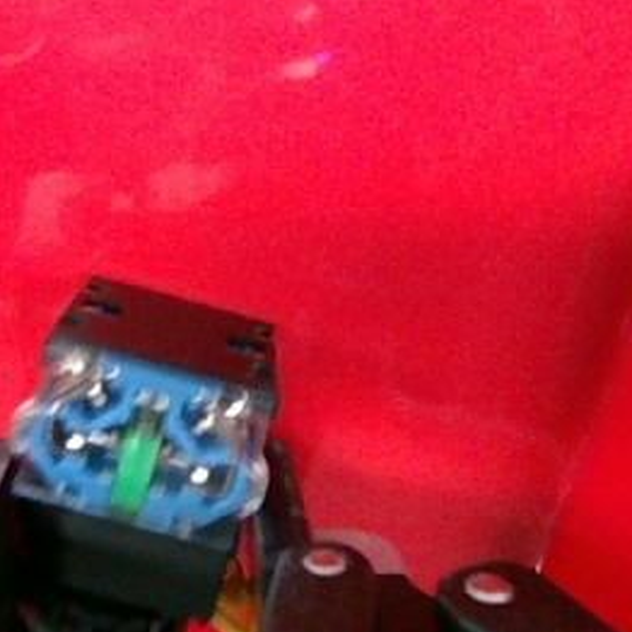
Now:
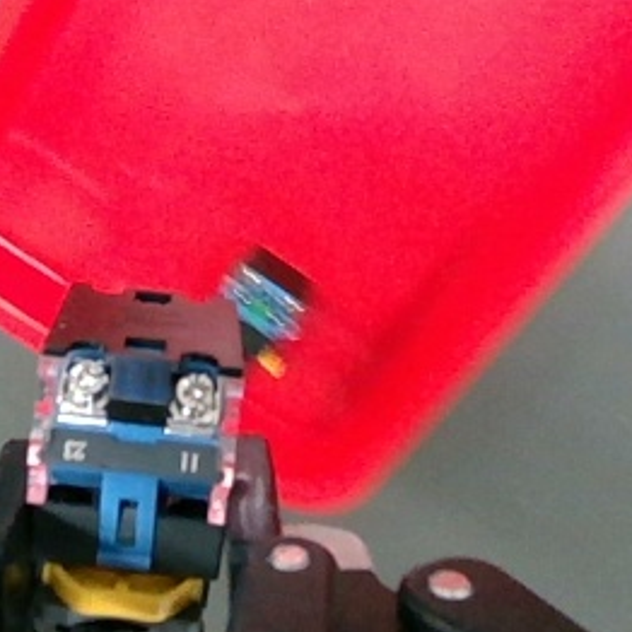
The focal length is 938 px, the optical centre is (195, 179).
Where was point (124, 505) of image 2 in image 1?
moved
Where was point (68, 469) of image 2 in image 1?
moved
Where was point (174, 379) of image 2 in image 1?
moved
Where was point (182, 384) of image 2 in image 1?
moved
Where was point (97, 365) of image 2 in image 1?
moved
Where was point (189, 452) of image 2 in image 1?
moved
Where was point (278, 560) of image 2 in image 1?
on the gripper
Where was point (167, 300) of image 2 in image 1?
moved
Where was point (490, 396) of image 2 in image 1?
out of view
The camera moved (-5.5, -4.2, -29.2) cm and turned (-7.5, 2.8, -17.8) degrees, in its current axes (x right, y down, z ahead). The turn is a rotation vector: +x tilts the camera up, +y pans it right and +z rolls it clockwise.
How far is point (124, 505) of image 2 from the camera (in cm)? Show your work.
Same point in image 1: it moved, so can't triangulate
Depth ≈ 14.0 cm
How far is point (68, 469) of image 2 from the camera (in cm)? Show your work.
Same point in image 1: it moved, so can't triangulate
Depth ≈ 13.9 cm
